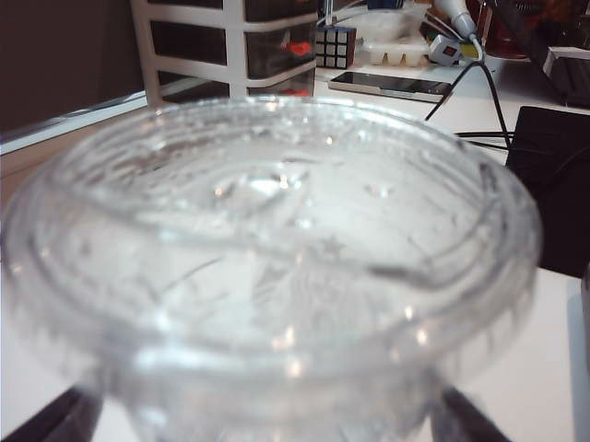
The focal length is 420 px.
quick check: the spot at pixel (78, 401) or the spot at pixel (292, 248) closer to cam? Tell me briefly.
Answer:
Should be the spot at pixel (78, 401).
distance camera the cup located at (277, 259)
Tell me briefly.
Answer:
Maybe 0.268 m.
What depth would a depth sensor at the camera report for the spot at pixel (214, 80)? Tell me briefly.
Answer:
0.436 m from the camera.
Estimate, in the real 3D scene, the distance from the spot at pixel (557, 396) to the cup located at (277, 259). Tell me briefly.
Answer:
Best guess: 0.161 m.
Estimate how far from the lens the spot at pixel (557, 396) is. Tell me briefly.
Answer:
0.184 m from the camera.
